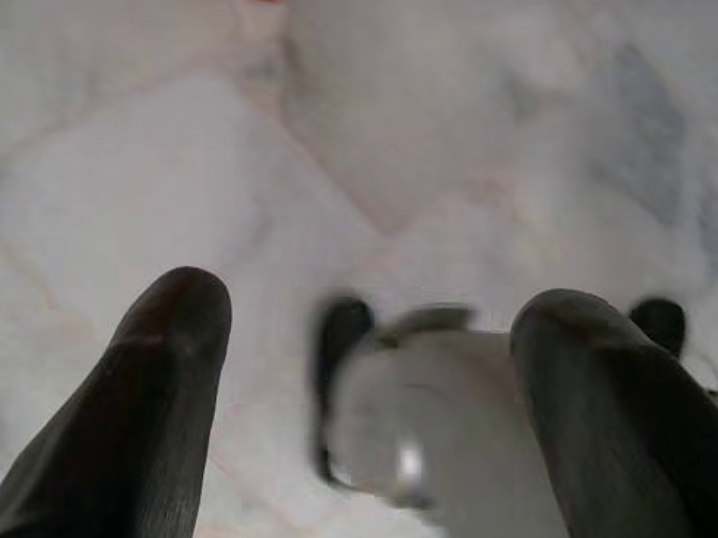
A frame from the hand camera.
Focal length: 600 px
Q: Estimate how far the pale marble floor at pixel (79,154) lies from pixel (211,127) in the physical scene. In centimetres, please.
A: About 13.8 cm apart.
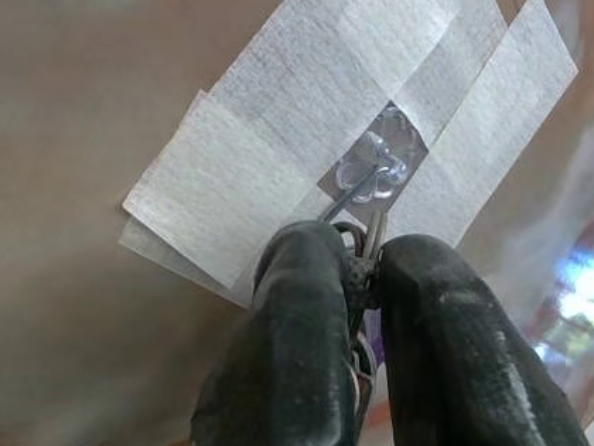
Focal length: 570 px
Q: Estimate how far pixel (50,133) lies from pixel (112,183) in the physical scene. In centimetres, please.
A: About 1.4 cm apart.
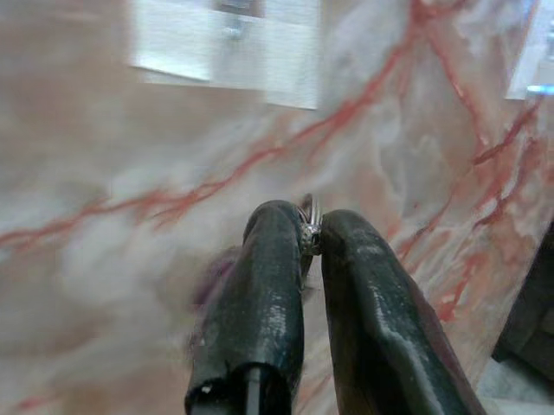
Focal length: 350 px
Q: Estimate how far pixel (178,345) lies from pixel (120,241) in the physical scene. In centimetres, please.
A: About 8.6 cm apart.
